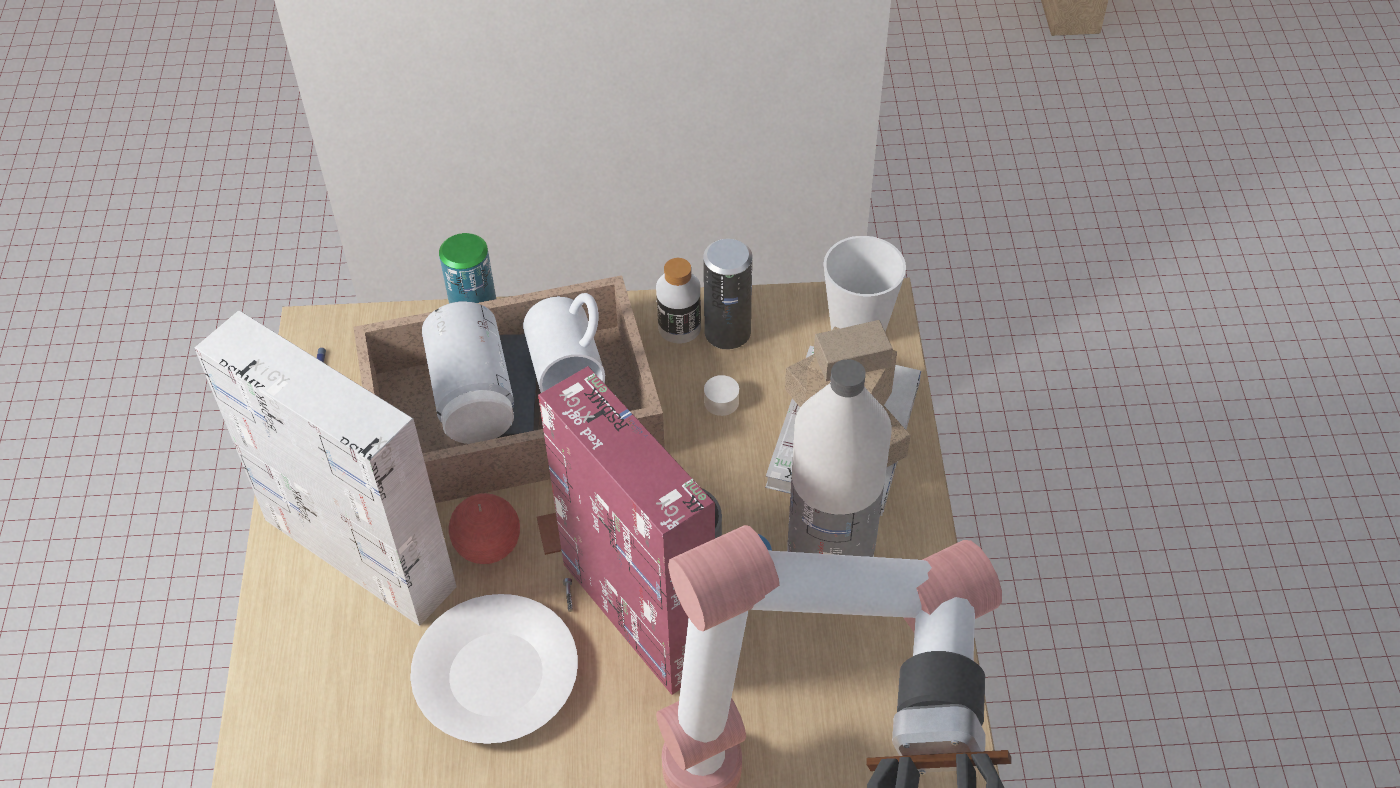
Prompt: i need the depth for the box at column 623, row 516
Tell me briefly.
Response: 4.5 feet from the camera.

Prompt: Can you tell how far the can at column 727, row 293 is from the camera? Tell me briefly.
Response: Roughly 5.6 feet from the viewpoint.

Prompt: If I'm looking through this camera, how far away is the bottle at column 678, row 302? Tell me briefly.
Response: Approximately 5.7 feet.

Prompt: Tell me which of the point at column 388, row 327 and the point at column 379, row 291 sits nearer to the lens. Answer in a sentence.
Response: It looks like the point at column 388, row 327 is nearer.

